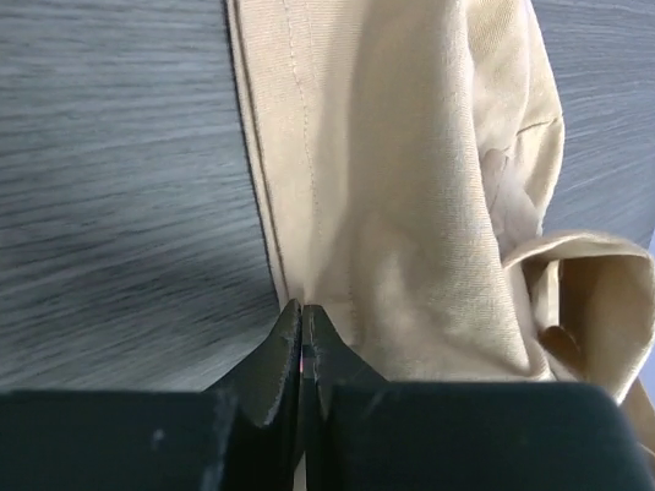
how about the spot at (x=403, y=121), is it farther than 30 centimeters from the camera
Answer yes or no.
no
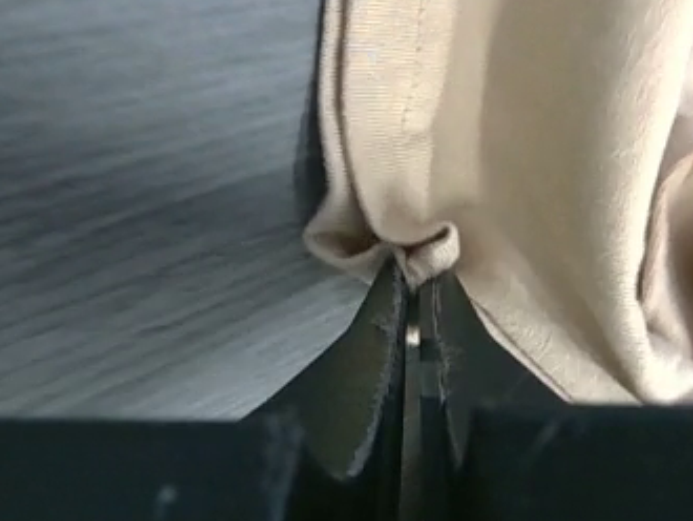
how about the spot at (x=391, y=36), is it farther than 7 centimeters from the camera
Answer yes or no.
yes
